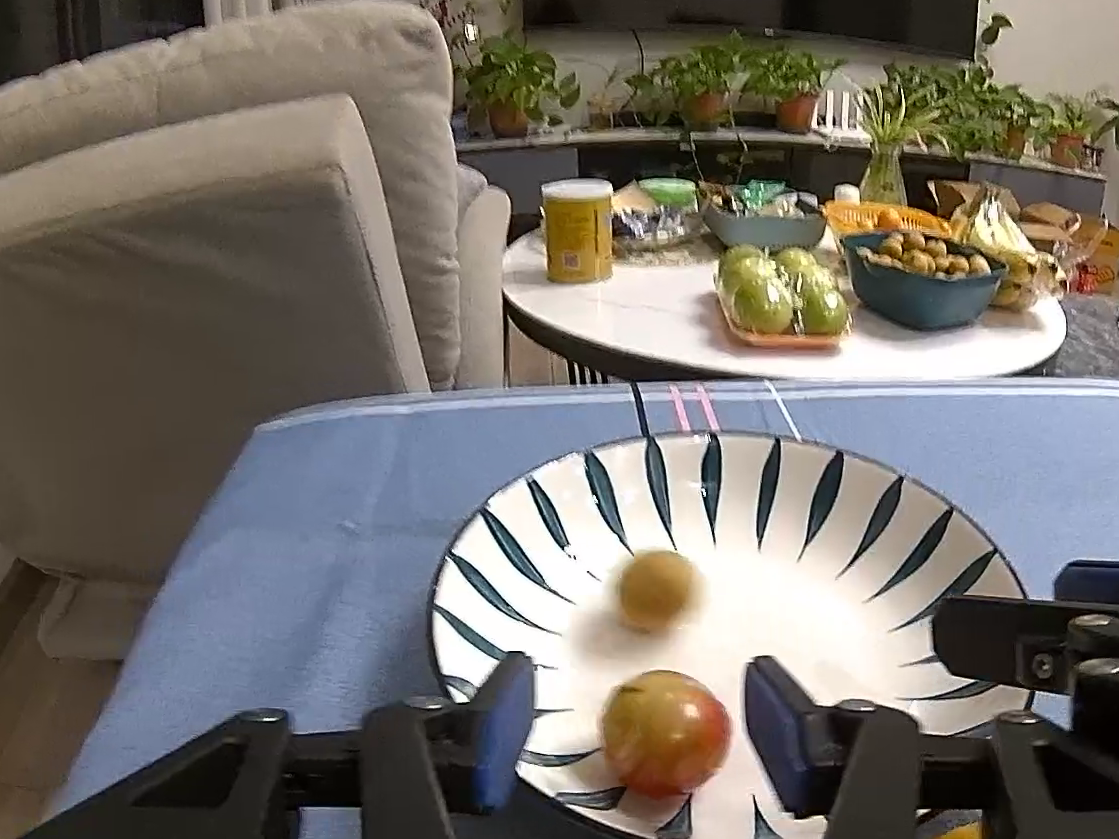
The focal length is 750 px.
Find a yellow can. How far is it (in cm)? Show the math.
Position in the image: (576, 230)
Edges: (543, 231), (611, 231)
Apparent size = 611 − 543 = 68 px
True size ≈ 8.4 cm
Distance from the camera = focal length × true size / apparent size = 750 × 8.4 / 68 = 92.6 cm
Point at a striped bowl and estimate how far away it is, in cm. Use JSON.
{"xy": [884, 498], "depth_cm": 26.9}
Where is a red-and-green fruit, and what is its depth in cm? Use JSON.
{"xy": [664, 733], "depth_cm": 17.7}
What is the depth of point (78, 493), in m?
0.553
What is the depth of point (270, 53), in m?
0.391
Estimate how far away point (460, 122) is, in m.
2.164
